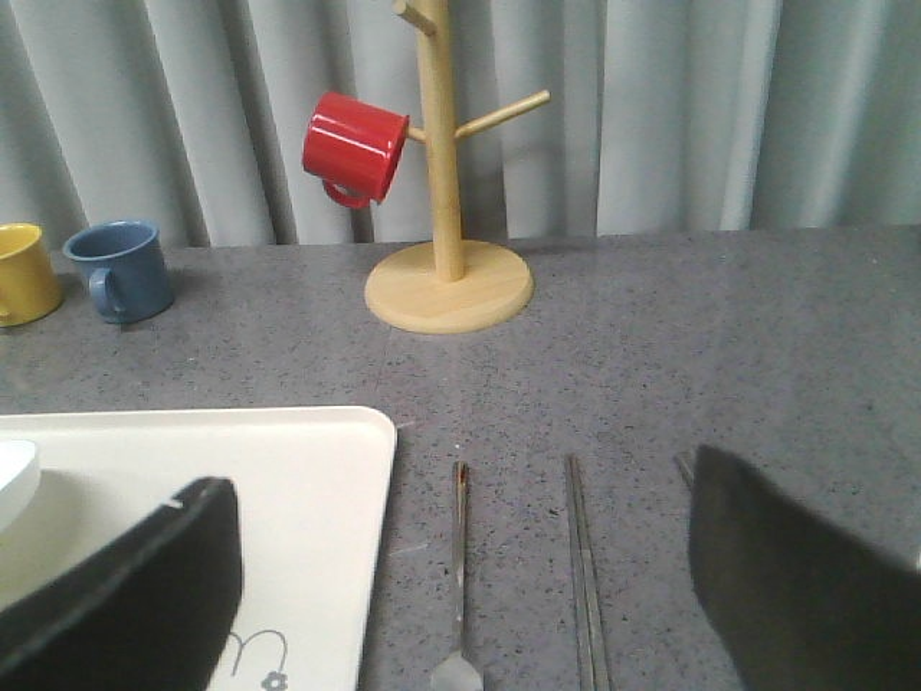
<question>If this photo were cut into a left photo and a right photo, which one, left or right, would the tray near x=308, y=468 mostly be missing from?</question>
<answer>right</answer>
<question>Is it true that the part of the tray near x=308, y=468 is anywhere but the right half of the image?</question>
<answer>yes</answer>
